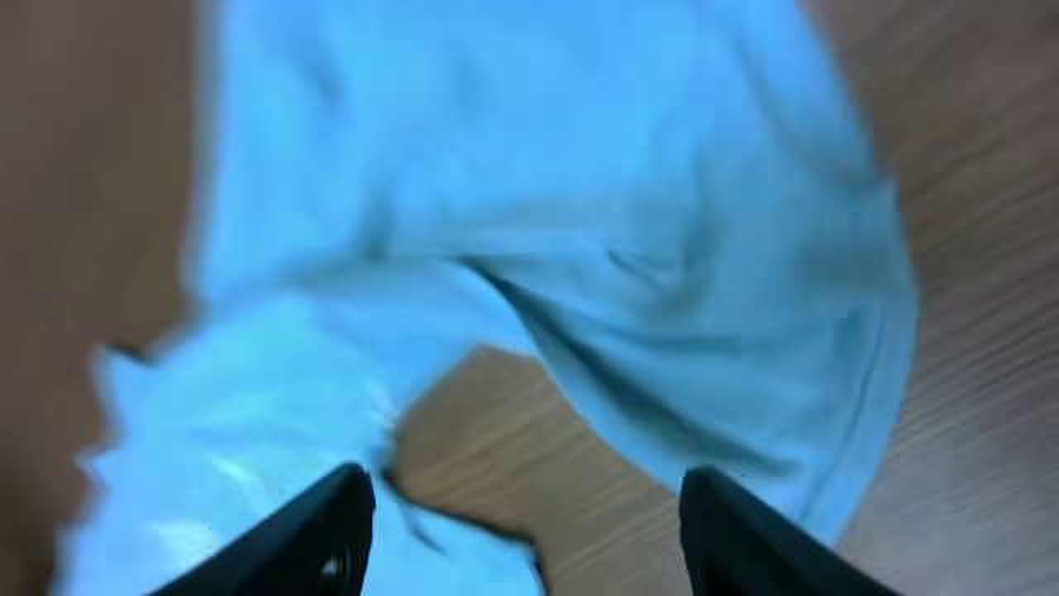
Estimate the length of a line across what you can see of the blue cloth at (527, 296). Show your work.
Actual size: about 33.8 cm
Endpoints: (192, 296), (914, 296)
Apparent size = 914 - 192 = 722 px
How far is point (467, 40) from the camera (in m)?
0.21
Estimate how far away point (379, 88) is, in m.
0.23
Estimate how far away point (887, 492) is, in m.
0.20
